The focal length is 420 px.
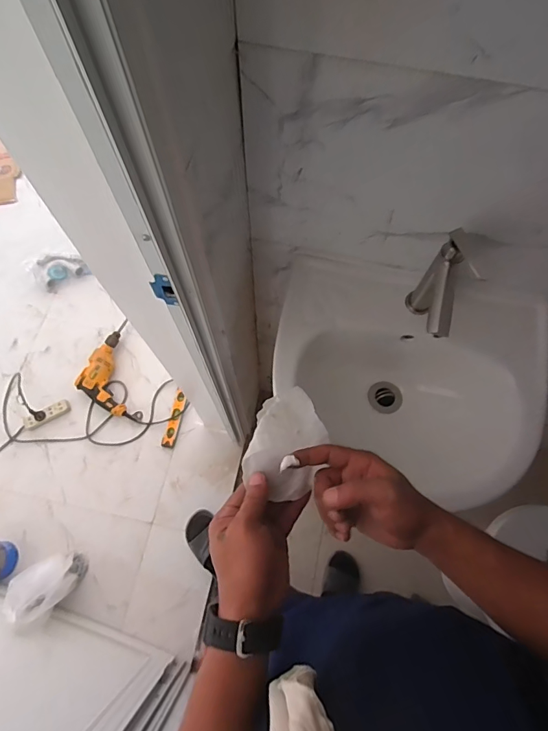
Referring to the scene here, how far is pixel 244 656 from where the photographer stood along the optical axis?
342mm

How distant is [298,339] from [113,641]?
3.715ft

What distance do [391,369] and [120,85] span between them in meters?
0.615

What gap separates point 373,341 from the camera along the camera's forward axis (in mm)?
751

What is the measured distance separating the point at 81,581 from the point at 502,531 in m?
1.214

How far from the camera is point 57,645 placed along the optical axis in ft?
3.669

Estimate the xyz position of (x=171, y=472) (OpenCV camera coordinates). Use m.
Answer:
(-0.349, 0.364, 1.440)

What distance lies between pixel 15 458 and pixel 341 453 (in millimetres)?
1450

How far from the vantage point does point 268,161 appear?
21.16 inches

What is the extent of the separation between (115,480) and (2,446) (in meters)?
0.446

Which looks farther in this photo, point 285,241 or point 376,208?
point 285,241

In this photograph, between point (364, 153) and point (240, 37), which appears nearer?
point (240, 37)

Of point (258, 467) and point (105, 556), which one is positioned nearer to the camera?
point (258, 467)

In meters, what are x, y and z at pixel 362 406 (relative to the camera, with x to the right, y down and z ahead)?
(0.163, 0.075, 0.778)

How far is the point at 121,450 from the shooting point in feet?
4.772

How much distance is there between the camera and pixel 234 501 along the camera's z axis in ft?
1.370

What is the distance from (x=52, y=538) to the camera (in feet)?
4.486

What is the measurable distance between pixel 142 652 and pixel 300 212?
1302mm

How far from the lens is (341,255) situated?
2.228 ft

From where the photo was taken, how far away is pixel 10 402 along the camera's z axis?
151.5 cm

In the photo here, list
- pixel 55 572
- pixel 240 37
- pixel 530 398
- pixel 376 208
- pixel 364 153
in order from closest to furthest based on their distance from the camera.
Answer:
pixel 240 37, pixel 364 153, pixel 376 208, pixel 530 398, pixel 55 572

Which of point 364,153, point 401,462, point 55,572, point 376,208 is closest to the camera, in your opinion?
point 364,153

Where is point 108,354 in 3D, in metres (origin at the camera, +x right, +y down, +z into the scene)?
(-0.603, -0.039, 1.535)
